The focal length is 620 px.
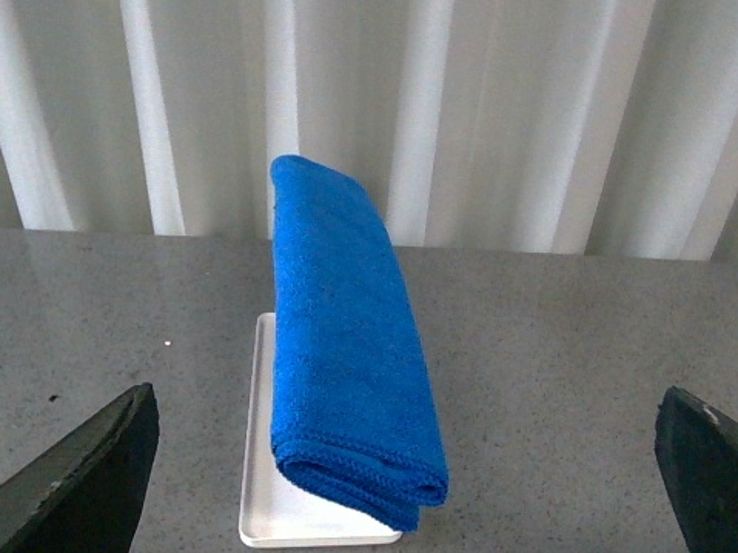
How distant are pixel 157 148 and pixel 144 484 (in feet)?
2.049

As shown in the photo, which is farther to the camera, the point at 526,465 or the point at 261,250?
the point at 261,250

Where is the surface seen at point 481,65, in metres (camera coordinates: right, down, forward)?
(0.115, -0.216, 0.635)

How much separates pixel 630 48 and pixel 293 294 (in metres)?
0.454

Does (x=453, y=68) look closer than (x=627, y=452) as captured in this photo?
No

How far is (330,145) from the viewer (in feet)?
2.213

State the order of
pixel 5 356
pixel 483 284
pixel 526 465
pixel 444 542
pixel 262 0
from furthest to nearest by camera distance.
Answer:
1. pixel 483 284
2. pixel 262 0
3. pixel 5 356
4. pixel 526 465
5. pixel 444 542

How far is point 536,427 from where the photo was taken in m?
0.486

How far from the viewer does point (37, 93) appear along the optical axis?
2.063 ft

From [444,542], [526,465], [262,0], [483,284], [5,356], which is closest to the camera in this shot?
[444,542]

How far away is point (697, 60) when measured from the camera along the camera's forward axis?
64.3cm

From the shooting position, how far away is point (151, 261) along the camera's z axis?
677 mm

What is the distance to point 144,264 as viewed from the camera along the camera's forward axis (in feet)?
2.195

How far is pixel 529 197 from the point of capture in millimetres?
733

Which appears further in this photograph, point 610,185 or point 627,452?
point 610,185

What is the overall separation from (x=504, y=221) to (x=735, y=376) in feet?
0.987

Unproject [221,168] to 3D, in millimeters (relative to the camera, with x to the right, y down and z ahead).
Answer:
(-173, -126, 713)

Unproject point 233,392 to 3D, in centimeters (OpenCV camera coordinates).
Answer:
(-11.1, 9.5, 49.9)

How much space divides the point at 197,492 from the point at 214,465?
2.5cm

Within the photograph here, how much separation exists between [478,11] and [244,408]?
0.432 meters

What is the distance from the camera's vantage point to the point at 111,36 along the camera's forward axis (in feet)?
2.064

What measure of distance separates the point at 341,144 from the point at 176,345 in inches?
11.24

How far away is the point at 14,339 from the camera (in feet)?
1.781
